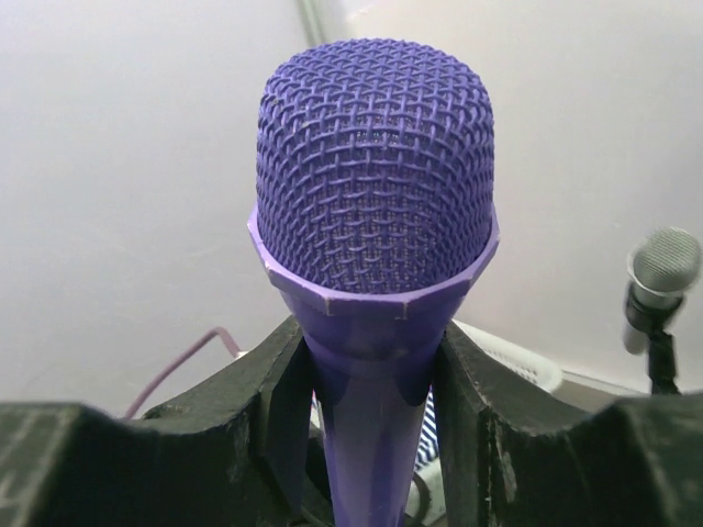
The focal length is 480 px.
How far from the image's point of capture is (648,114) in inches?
19.72

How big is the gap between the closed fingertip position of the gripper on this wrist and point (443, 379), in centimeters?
4.7

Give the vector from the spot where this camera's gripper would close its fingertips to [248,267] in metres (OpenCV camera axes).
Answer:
(-0.182, -0.013, 0.683)

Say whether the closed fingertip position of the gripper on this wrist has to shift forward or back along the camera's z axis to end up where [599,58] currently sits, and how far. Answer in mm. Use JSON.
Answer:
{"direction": "forward", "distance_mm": 370}

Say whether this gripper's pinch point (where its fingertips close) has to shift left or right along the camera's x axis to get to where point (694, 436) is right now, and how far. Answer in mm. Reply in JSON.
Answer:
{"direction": "right", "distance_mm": 16}

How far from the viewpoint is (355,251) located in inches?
3.05

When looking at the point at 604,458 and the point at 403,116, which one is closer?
the point at 604,458

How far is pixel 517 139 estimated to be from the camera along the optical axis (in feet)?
2.103

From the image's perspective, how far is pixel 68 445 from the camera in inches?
1.43

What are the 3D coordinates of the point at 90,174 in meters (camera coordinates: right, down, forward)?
(-0.363, -0.125, 0.686)

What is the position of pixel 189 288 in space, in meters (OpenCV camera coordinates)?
(-0.257, 0.040, 0.777)

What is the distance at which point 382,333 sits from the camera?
88mm

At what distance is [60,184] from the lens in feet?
2.188

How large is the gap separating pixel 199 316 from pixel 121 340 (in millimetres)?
118

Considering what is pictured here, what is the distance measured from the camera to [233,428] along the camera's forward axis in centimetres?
6.6

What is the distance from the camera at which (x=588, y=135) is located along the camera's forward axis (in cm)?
56.1

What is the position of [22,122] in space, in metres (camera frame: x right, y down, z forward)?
(-0.422, -0.181, 0.637)

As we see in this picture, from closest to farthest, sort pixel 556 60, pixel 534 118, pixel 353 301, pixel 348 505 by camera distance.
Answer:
pixel 353 301 → pixel 348 505 → pixel 556 60 → pixel 534 118

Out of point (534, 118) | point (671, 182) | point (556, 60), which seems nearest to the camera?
point (671, 182)

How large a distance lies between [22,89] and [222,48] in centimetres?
28.1

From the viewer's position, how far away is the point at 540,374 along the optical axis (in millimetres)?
560

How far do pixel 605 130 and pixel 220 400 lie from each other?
1.941ft

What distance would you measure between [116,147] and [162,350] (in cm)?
31.1

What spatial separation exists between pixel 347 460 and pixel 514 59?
0.602 m

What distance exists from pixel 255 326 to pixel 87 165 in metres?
0.357

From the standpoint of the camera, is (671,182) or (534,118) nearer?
(671,182)

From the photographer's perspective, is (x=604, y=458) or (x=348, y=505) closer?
(x=604, y=458)
